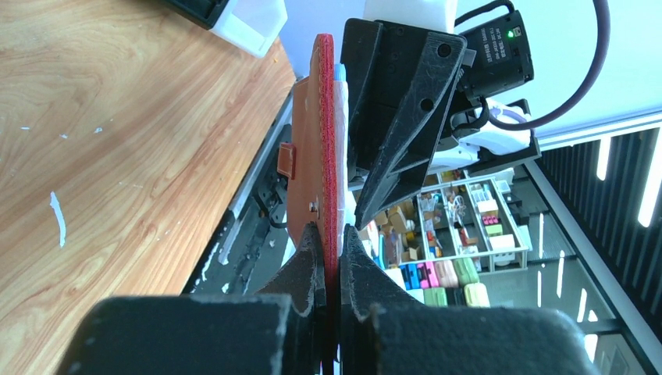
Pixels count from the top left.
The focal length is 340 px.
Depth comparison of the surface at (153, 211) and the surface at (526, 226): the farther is the surface at (526, 226).
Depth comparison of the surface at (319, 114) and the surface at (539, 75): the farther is the surface at (539, 75).
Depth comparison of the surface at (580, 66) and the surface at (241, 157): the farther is the surface at (580, 66).
